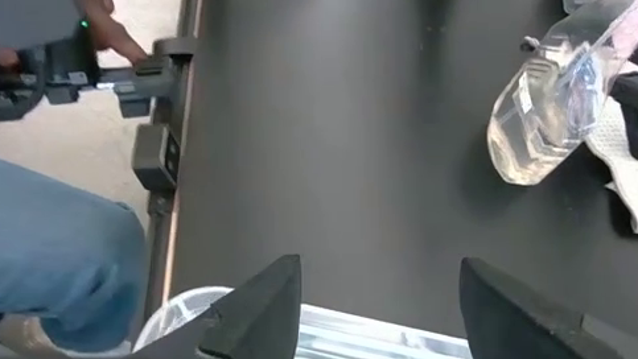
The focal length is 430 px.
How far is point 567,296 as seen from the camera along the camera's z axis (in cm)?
38.4

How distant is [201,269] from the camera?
1.221ft

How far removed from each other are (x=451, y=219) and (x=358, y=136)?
0.129 meters

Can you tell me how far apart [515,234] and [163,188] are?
1.116 ft

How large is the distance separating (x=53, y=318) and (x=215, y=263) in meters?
0.506

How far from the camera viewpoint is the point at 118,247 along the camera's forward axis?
0.673 m

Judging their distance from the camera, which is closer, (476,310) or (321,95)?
(476,310)

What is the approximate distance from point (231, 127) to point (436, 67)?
25.2 centimetres

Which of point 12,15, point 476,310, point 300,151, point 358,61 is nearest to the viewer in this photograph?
point 476,310

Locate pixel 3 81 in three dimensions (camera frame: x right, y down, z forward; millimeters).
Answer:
(-269, -84, 381)

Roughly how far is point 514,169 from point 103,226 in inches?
23.06

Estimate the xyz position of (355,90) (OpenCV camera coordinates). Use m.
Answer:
(0.042, -0.100, 0.482)

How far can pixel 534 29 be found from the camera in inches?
21.90

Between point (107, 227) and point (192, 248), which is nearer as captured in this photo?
point (192, 248)

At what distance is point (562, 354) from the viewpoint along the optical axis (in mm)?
62

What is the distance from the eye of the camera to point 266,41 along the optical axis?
508 mm

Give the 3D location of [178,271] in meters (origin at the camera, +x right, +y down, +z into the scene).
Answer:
(-0.120, 0.079, 0.371)

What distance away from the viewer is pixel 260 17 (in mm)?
527

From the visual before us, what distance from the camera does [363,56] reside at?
0.509 metres

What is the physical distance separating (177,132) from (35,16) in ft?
0.493

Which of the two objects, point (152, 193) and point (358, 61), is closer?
point (152, 193)

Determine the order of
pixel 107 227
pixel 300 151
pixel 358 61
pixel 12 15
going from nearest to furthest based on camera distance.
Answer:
pixel 12 15
pixel 300 151
pixel 358 61
pixel 107 227

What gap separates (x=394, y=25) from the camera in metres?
0.538
